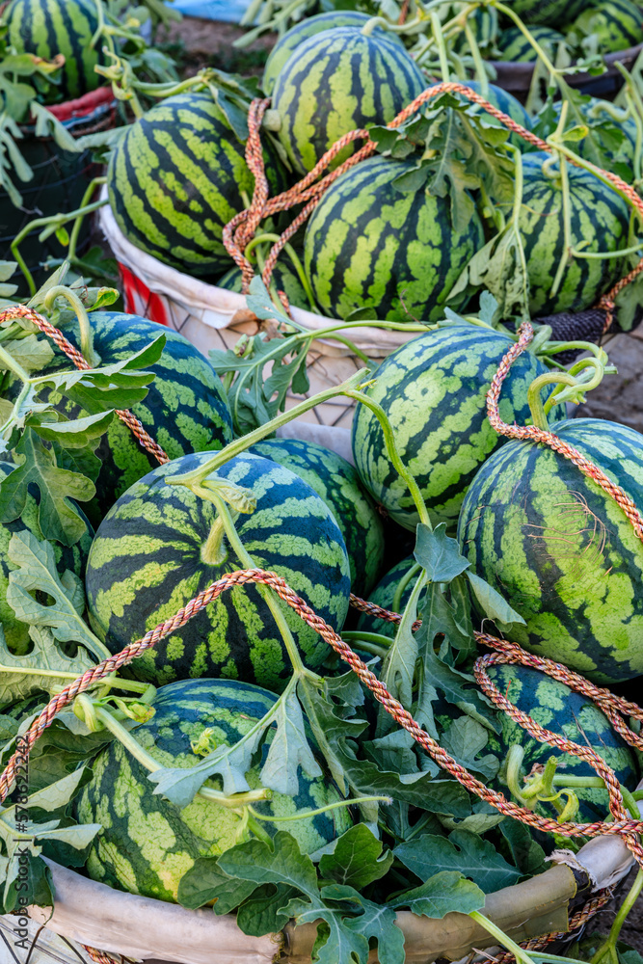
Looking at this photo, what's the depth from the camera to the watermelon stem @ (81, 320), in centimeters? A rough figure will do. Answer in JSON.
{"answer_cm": 130}
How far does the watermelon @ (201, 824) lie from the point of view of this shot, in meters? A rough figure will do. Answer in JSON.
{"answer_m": 1.09}
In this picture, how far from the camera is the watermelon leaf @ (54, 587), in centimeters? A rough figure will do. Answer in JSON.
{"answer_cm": 122}
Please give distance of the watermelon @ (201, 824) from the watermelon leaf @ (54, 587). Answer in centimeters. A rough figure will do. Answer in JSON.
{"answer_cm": 26}
